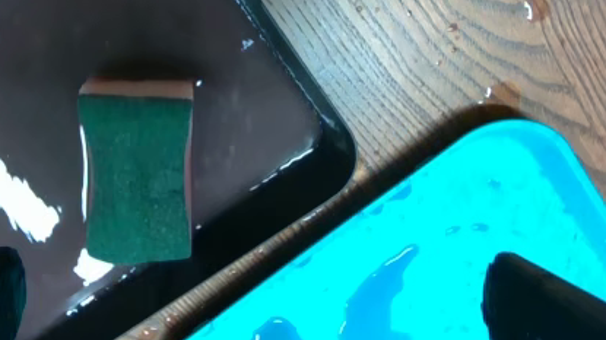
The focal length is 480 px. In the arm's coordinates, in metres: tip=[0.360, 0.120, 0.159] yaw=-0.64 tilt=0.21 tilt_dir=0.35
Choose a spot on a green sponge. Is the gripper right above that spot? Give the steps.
Green sponge: pixel (136, 171)
Where the gripper would land: (216, 85)
Offset right in the picture ≈ -0.040 m
Offset up in the picture ≈ -0.035 m
Picture right, in the arm's axes = (cos(yaw), sin(yaw)) = (cos(-0.64), sin(-0.64)) = (0.802, -0.597)
Picture up, in the arm's axes = (-sin(yaw), cos(yaw)) = (0.597, 0.802)
Move = offset right * picture right + offset up * picture up = -0.040 * (0.802, -0.597) + (-0.035) * (0.597, 0.802) = (-0.053, -0.004) m
Goal = tip + move = (0.360, 0.120) + (-0.053, -0.004) = (0.307, 0.116) m
Length of the move = sqrt((-0.053)^2 + (-0.004)^2) = 0.053 m
Lined up (within 0.02 m)? 0.053 >= 0.02, so no
